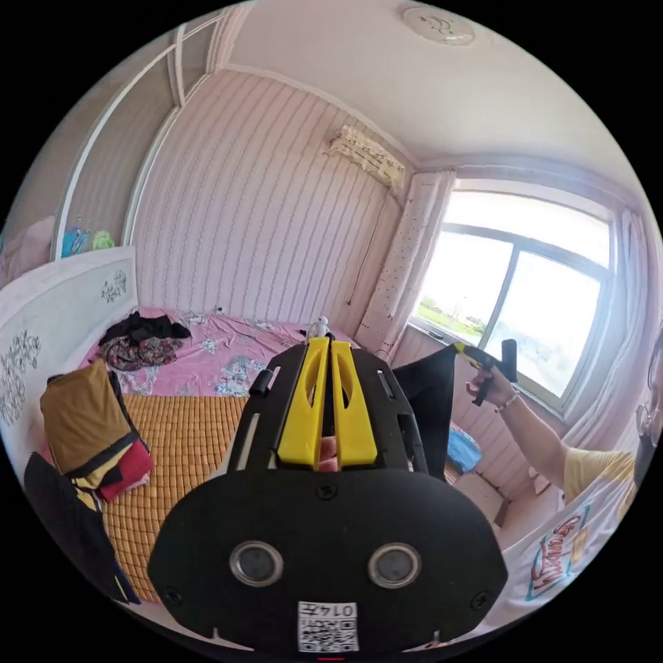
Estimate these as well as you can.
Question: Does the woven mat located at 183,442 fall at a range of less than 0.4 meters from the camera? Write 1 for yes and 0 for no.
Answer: 0

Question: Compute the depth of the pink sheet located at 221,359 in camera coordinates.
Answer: The depth is 131.1 centimeters.

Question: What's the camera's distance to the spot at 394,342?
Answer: Roughly 272.5 centimeters.

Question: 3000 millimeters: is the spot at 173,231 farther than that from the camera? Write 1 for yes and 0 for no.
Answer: 0

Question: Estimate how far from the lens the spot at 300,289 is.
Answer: About 253.1 centimeters from the camera.

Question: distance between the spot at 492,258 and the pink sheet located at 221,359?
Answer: I'd say 320.0 centimeters.

